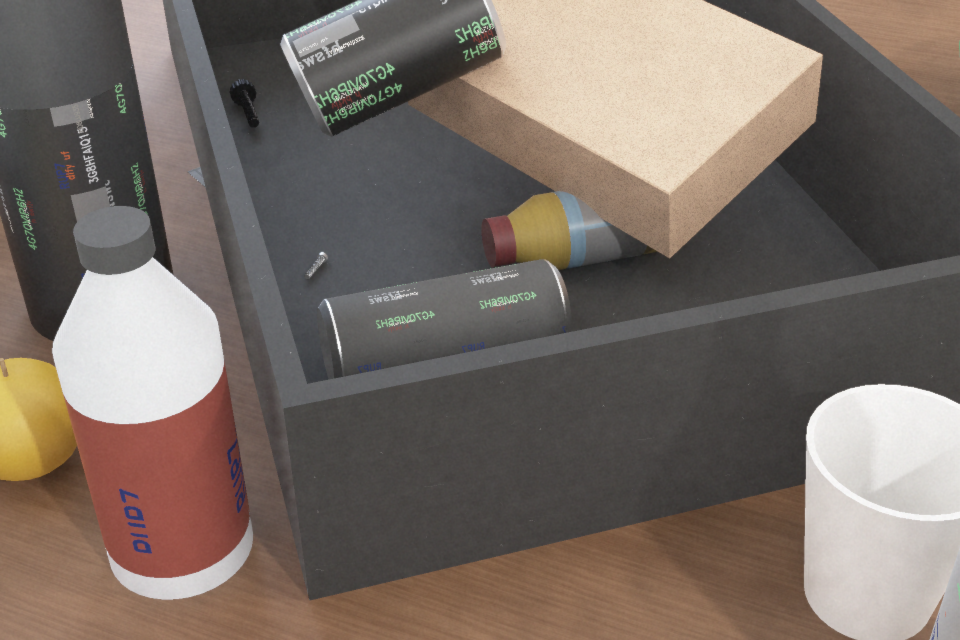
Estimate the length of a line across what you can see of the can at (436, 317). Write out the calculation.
Actual size: about 13.6 cm
Opposite edges: (320, 340), (566, 292)
Size in pixels = sqrt((566 - 320)^2 + (340 - 292)^2) = 251 px
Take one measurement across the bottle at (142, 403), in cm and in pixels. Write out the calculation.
Actual size: about 6.7 cm
Opposite edges: (71, 422), (227, 381)
Size in pixels = sqrt((227 - 71)^2 + (422 - 381)^2) = 161 px
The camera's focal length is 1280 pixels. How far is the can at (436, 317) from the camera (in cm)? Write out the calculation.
Depth = focal length * actual size / size in pixels = 1280 * 13.6 / 251 = 69.4 cm
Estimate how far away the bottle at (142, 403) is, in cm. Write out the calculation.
Depth = focal length * actual size / size in pixels = 1280 * 6.7 / 161 = 53.3 cm
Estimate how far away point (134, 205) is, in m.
0.712
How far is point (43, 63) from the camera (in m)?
0.637
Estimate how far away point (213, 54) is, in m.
1.037
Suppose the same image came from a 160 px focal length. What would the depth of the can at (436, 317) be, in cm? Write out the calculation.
Depth = focal length * actual size / size in pixels = 160 * 13.6 / 251 = 8.7 cm
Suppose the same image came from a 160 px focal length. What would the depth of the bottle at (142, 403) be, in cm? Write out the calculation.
Depth = focal length * actual size / size in pixels = 160 * 6.7 / 161 = 6.7 cm
